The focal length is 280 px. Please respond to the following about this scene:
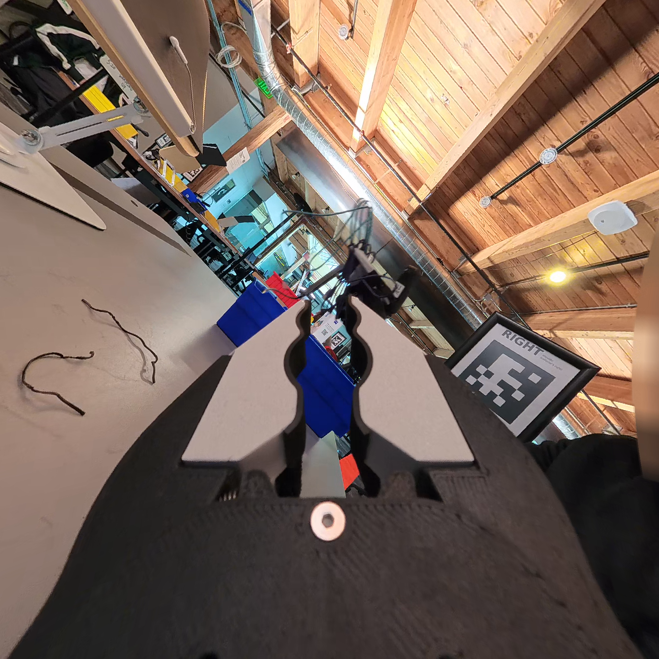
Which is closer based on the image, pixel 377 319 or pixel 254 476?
pixel 254 476

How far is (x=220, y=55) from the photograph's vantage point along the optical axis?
4.404 metres

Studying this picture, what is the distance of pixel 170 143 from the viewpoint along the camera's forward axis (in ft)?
10.496

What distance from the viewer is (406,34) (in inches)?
108.33

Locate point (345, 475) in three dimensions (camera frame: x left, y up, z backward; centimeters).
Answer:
(-10.7, -96.3, -182.2)

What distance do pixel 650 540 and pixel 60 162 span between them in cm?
86.1

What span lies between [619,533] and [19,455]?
18.10 inches

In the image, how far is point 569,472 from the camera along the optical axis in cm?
34.2

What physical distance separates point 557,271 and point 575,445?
3911 mm

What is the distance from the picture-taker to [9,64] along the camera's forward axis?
1.971 metres

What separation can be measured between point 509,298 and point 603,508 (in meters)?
4.905

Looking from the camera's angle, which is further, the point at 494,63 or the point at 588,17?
the point at 494,63

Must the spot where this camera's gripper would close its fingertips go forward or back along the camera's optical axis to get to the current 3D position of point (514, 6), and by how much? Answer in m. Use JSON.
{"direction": "forward", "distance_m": 1.847}

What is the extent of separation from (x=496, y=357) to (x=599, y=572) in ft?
1.642

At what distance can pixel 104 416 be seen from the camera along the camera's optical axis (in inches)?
6.04

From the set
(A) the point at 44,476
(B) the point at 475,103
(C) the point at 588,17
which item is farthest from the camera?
(B) the point at 475,103

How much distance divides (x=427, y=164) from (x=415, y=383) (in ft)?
14.974

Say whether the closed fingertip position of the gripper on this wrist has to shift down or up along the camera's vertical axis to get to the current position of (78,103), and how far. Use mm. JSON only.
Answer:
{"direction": "up", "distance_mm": 1558}

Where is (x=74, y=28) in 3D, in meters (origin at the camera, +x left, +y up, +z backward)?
(1.871, 2.212, -2.033)

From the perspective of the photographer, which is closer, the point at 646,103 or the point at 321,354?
the point at 321,354

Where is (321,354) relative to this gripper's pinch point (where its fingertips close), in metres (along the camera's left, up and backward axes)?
(0.013, -0.054, -0.284)

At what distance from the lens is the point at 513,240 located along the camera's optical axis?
3291mm

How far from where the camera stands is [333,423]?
447 mm

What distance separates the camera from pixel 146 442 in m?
0.067

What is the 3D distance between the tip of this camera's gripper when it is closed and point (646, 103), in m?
3.091

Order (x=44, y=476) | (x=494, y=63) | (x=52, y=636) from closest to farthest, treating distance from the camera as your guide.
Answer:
1. (x=52, y=636)
2. (x=44, y=476)
3. (x=494, y=63)

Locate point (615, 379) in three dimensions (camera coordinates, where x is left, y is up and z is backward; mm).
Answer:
(-3934, -691, -3802)
